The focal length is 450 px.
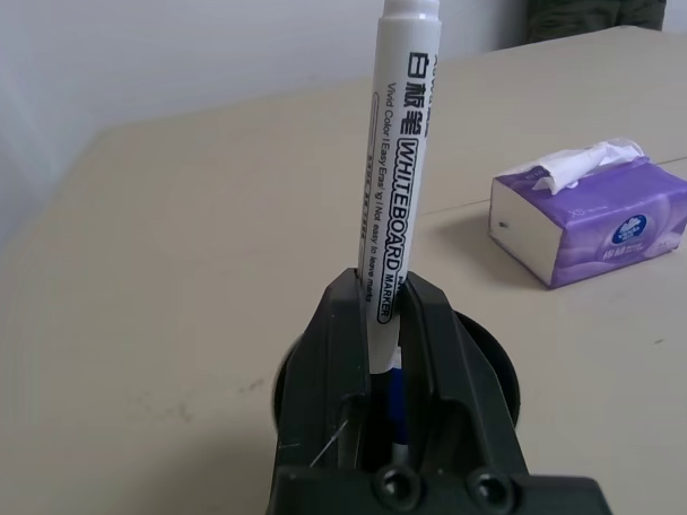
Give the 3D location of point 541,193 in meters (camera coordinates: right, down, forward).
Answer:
(0.151, -0.048, 0.337)

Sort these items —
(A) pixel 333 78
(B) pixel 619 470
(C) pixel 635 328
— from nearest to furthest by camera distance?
(B) pixel 619 470 < (C) pixel 635 328 < (A) pixel 333 78

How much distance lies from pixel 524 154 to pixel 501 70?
0.380 metres

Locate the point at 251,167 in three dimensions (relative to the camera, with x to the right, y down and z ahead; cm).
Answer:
(-12.7, -12.3, 61.1)

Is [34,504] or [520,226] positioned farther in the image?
[520,226]

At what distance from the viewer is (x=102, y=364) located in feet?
1.111

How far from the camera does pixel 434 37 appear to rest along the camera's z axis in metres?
0.097

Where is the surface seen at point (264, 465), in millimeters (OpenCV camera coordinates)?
(-46, 122, 256)

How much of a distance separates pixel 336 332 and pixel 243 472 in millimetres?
201

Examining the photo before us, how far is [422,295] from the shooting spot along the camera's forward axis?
0.110m

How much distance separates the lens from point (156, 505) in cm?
24.4

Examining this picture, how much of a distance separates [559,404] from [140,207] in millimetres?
506

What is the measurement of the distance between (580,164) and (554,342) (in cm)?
13.8

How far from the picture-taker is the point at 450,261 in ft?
1.280

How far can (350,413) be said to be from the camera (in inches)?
3.07

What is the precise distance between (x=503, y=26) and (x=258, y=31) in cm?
70.4

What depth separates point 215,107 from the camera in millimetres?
877

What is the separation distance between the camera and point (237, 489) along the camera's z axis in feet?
0.807

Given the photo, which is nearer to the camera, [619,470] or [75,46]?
[619,470]

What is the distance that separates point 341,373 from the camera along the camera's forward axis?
83 mm

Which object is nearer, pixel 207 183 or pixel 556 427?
pixel 556 427

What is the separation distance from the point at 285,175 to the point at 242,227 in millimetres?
126

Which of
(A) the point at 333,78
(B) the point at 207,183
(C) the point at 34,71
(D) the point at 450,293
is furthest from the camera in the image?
(A) the point at 333,78
